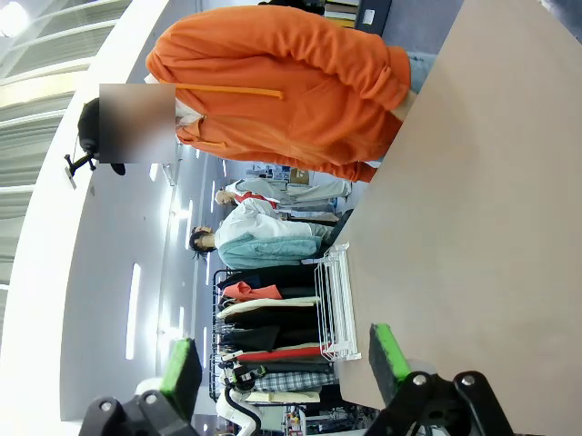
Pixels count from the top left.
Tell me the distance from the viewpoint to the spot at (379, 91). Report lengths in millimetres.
661 millimetres.
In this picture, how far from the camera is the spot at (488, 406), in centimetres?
8.2 centimetres.
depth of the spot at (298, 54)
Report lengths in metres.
0.634 metres.
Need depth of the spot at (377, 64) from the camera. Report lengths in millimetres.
630 millimetres.
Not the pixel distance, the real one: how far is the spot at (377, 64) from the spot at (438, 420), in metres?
0.693 metres.
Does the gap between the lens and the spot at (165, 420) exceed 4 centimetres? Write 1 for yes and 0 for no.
1
